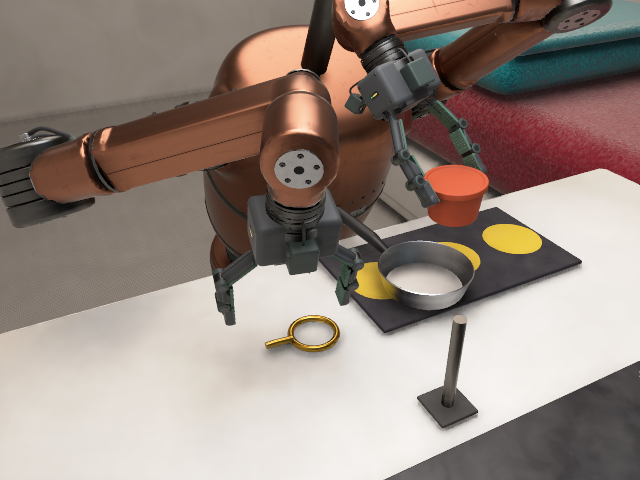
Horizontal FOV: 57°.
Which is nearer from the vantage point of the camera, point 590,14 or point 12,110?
point 590,14

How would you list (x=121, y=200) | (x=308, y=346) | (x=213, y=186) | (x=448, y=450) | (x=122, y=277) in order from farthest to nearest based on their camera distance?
1. (x=121, y=200)
2. (x=122, y=277)
3. (x=213, y=186)
4. (x=308, y=346)
5. (x=448, y=450)

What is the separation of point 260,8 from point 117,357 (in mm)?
3740

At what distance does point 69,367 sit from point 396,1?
69.8cm

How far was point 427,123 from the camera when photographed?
2312 millimetres

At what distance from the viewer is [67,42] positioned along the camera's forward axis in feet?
12.017

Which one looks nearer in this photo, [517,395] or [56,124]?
[517,395]

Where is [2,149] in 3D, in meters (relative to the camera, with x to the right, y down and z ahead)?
(-0.363, -0.103, 0.670)

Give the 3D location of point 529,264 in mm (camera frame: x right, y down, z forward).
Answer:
(355, 42, 993)

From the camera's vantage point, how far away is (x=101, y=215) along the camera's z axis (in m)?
2.683

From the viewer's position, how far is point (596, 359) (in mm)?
815

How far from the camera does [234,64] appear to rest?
1088mm

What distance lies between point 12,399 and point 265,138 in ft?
1.674

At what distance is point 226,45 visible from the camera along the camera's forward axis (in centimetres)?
412.3

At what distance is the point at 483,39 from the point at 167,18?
130.39 inches

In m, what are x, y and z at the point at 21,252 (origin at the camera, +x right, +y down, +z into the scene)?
(-1.235, 0.052, 2.423)

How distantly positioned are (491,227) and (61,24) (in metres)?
3.409

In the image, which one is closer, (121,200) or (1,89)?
(121,200)

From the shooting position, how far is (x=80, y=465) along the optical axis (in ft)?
2.214

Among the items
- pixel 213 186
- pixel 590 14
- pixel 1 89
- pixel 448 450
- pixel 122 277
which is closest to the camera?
pixel 448 450

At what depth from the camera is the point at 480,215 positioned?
113.7cm

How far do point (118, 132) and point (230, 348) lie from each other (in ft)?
1.146

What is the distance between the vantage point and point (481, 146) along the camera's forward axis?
2058mm
